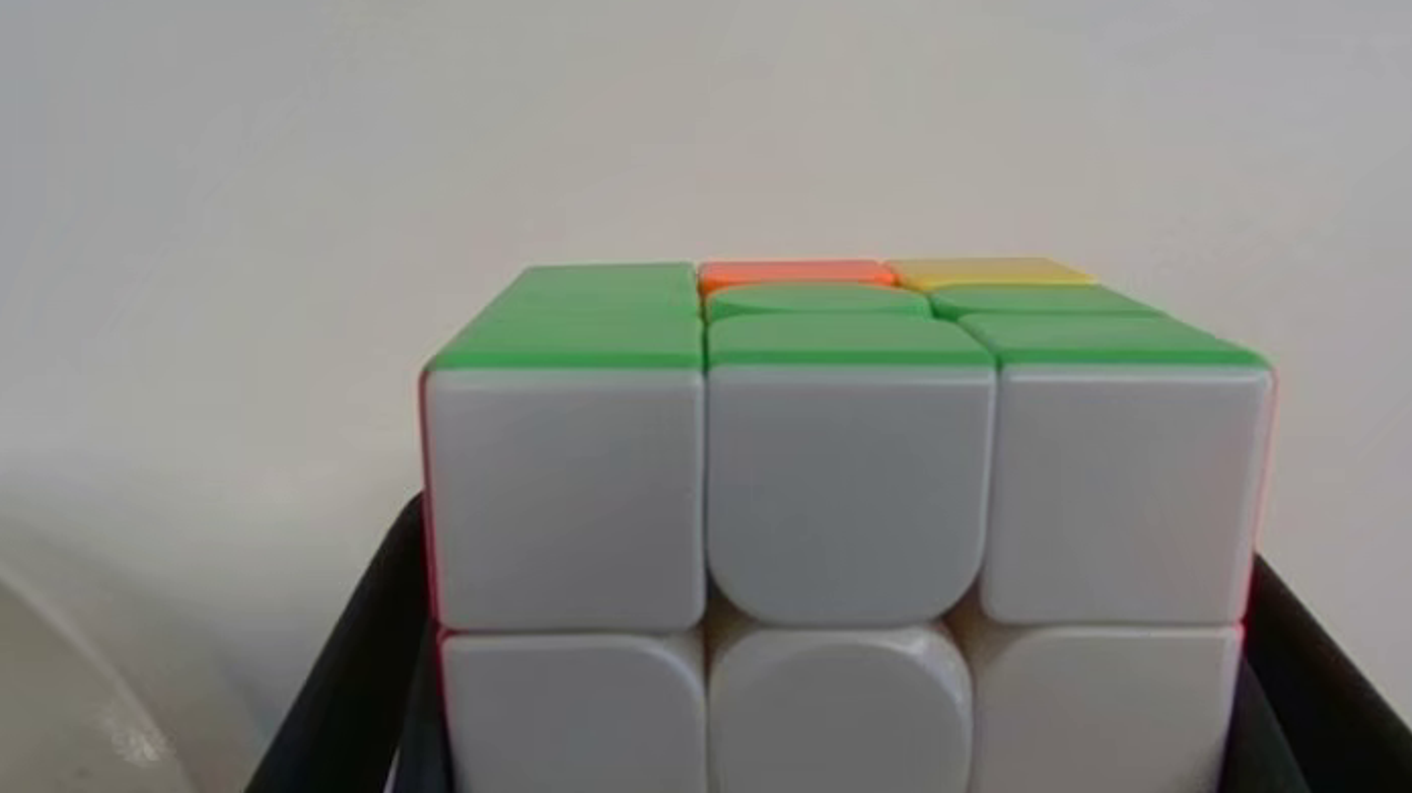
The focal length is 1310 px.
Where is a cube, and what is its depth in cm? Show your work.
Pixel: (844, 394)
Endpoints: (705, 467), (987, 473)
Size in the image = √((987 − 705)² + (473 − 467)²) = 282 px
Actual size ≈ 2.0 cm
Depth = focal length × actual size ÷ size in the image = 1310 × 2.0 ÷ 282 = 9.3 cm
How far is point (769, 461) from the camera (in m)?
0.093
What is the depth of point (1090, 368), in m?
0.092
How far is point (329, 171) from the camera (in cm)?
19.5
